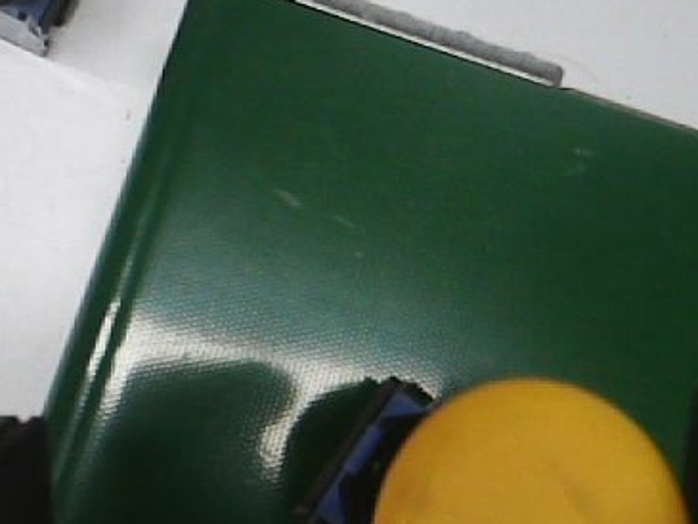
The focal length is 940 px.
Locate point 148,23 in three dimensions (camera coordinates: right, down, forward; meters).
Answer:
(-0.056, -0.066, 0.262)

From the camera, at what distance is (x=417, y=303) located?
188 millimetres

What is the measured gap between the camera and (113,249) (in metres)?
0.185

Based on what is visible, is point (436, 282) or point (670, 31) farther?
point (670, 31)

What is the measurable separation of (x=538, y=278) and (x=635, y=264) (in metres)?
0.021

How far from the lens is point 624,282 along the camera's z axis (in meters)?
0.194

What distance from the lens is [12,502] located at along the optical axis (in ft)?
0.307

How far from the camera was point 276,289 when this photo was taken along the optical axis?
18.5 cm

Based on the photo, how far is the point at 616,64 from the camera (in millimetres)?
275

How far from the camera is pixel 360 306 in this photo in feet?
0.612

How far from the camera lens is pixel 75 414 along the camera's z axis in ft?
0.585

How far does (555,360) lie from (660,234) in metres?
0.036

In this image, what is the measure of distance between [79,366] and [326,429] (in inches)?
1.92

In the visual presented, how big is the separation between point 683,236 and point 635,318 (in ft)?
0.068

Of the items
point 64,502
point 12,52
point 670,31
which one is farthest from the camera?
point 670,31

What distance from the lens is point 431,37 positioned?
19.5 centimetres

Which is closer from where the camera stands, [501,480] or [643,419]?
[501,480]

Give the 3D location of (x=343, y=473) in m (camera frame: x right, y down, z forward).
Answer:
(-0.001, 0.037, 0.163)

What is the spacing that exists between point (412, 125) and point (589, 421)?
3.75 inches

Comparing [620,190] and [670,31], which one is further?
[670,31]

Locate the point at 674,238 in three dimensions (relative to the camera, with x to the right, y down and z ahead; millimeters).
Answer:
(68, -5, 197)

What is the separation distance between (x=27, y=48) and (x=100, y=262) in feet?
0.323

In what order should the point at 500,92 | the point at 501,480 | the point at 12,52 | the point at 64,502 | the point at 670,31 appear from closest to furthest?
the point at 501,480, the point at 64,502, the point at 500,92, the point at 12,52, the point at 670,31
